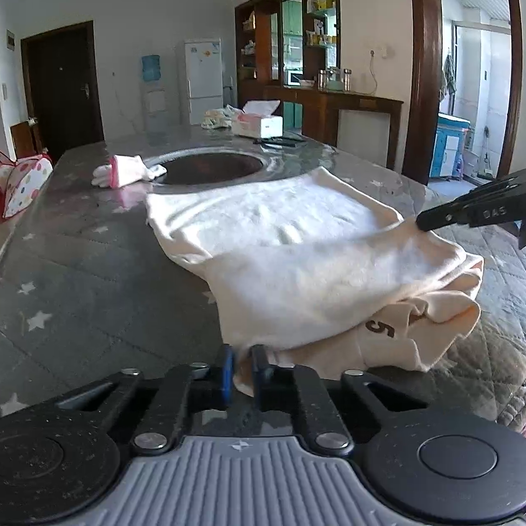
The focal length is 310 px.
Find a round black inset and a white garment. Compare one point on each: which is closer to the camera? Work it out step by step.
Round black inset: pixel (203, 168), depth ≈ 56.2 cm
White garment: pixel (305, 260), depth ≈ 25.0 cm
Comparison: 25.0 < 56.2
Closer: white garment
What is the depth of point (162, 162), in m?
0.618
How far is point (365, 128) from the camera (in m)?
2.301
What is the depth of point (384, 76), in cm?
188.1
